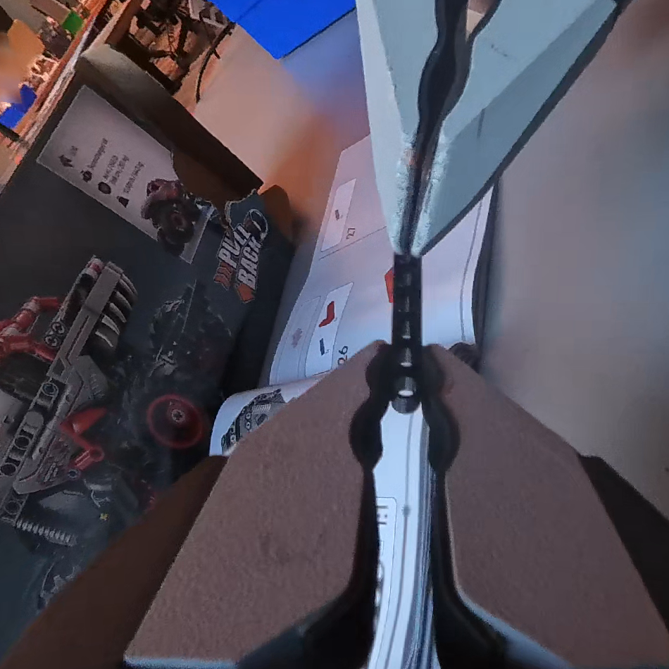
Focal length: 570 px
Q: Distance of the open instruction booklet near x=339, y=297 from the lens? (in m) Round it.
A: The depth is 0.30 m.
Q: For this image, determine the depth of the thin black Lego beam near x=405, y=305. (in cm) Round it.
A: The depth is 14 cm.
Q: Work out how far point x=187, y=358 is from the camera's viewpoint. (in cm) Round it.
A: The depth is 30 cm.
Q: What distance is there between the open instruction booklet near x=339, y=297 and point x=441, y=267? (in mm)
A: Just about 65 mm.
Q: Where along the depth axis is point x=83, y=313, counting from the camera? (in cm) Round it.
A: Roughly 27 cm.
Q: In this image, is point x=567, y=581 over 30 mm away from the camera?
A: yes
